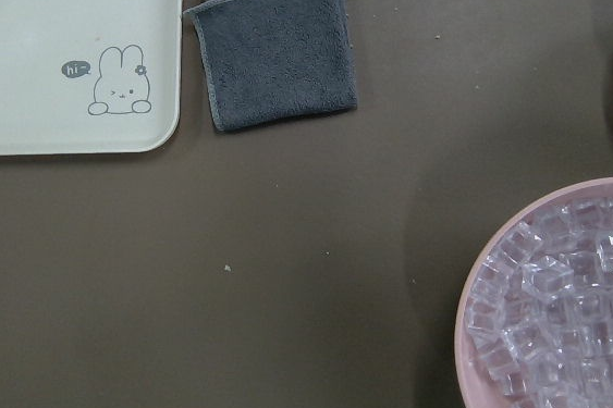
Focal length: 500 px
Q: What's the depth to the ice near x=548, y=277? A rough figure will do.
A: 33 cm
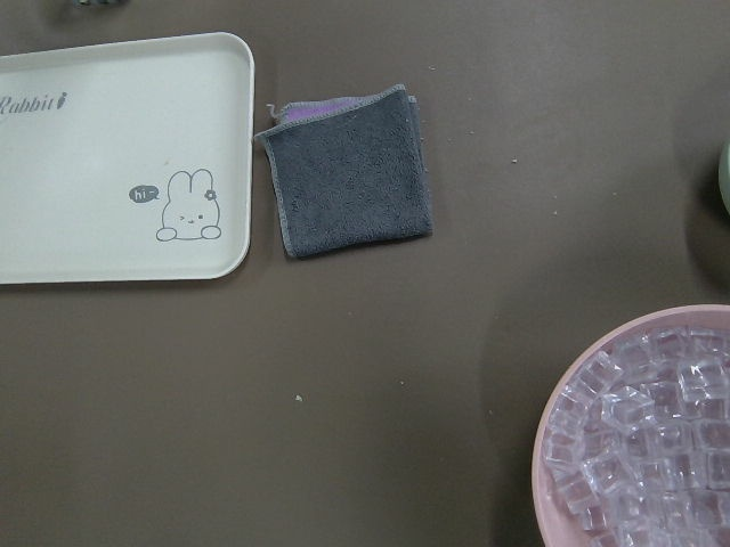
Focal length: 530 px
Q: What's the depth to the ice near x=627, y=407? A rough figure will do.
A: 34 cm
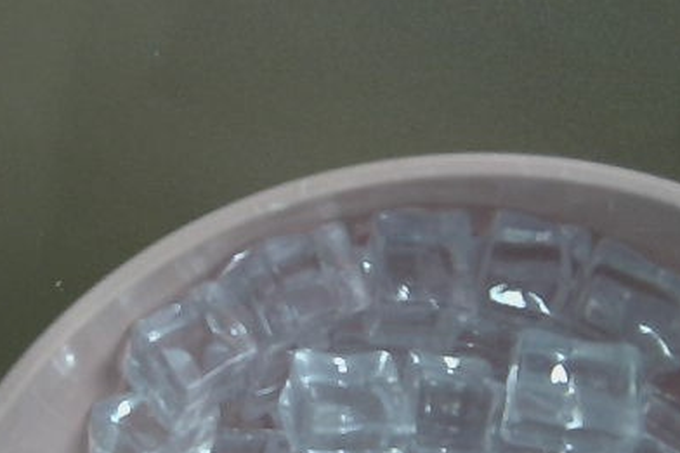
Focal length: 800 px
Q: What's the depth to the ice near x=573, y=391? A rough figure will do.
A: 17 cm
